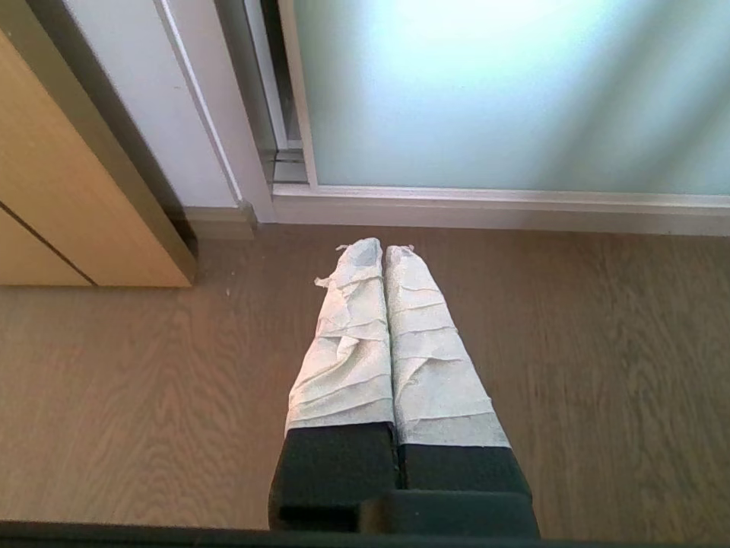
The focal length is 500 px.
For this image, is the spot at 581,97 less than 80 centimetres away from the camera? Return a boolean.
true
